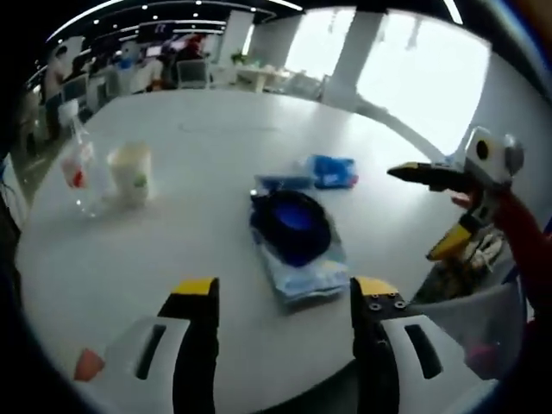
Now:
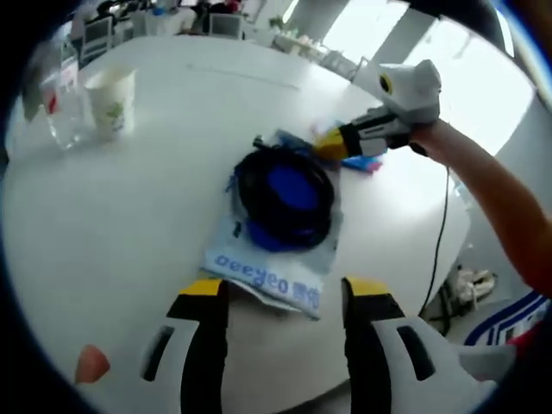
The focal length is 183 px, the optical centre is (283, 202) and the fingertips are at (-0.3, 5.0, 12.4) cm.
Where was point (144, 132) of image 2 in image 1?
[162, 194]
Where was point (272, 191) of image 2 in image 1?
[283, 222]
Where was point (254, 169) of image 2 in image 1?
[265, 209]
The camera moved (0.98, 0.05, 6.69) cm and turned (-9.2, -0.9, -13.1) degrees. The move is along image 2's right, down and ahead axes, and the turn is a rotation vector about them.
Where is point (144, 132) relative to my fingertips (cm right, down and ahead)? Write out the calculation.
In image 1: (162, 194)
Lens distortion: too large to triangulate
Depth by eye ≈ 17.0 cm
Right of the camera ≈ -17.6 cm
Down from the camera ≈ -8.9 cm
From the fingertips = (right, down, depth) - fingertips = (-17.6, -8.9, 17.0) - (-0.3, 5.0, 12.4) = (-17.3, -13.9, 4.6) cm
Between the fingers? no
